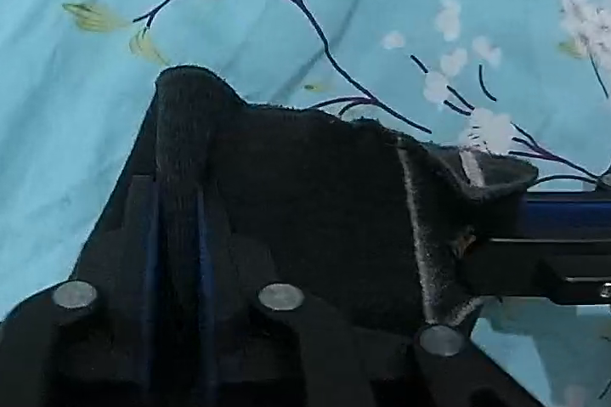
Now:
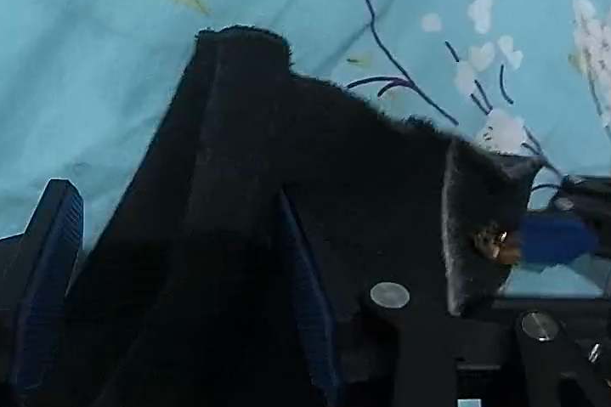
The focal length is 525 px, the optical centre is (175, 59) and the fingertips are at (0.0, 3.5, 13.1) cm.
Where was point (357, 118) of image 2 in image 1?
[308, 136]
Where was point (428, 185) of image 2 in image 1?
[393, 194]
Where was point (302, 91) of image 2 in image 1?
[249, 118]
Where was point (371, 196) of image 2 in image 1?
[330, 207]
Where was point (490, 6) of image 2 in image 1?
[460, 13]
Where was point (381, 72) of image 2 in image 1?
[341, 94]
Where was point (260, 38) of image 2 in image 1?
[196, 75]
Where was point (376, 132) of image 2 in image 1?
[328, 149]
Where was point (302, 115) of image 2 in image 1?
[250, 139]
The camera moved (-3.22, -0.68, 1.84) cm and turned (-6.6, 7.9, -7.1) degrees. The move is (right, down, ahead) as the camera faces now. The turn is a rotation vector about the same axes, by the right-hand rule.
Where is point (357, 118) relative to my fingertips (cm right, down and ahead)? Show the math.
Same point in image 1: (308, 136)
Lens distortion: small
Without the rotation = (308, 136) rotated by (6.6, -7.9, 7.1) degrees = (226, 85)
Parallax in x = 226 − 357 = -131 px
Pixels from centre = 226 − 175 = 51 px
Depth = (focal length × move right − pixels from centre × move ahead) ÷ parallax = (525 × (-3.22) − 51 × 1.84) ÷ (-131) = (-1690.5 − 93.84) ÷ (-131) = -1784.34 ÷ (-131) = 13.6 cm
Right of the camera ≈ 4.9 cm
Down from the camera ≈ 1.6 cm
Offset = (right, down, depth) − fingertips = (4.9, 1.6, 13.6) − (0.0, 3.5, 13.1) = (4.9, -1.9, 0.5) cm
Between the fingers? maybe
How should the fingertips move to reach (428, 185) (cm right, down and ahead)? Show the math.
Same point in image 1: (393, 194)
Lens distortion: too large to triangulate
Estimated depth ≈ 13.1 cm
Right of the camera ≈ 7.1 cm
Down from the camera ≈ 3.5 cm
Offset = (right, down, depth) − fingertips = (7.1, 3.5, 13.1) − (0.0, 3.5, 13.1) = (7.1, 0.0, 0.0) cm
Between the fingers? no
